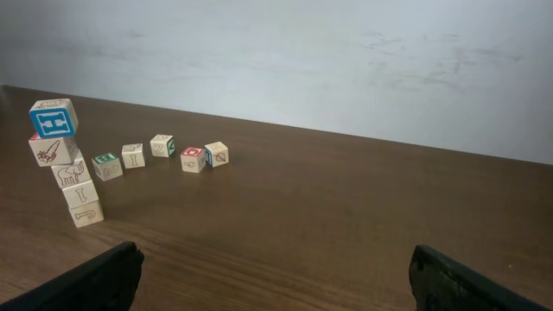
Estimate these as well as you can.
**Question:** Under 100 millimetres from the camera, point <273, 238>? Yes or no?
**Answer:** No.

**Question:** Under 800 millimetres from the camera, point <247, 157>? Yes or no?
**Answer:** Yes.

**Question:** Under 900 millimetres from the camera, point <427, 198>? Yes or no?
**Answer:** Yes.

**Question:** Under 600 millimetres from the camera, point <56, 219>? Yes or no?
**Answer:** Yes.

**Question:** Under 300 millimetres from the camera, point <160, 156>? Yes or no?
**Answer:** No.

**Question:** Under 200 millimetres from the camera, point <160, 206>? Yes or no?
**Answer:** No.

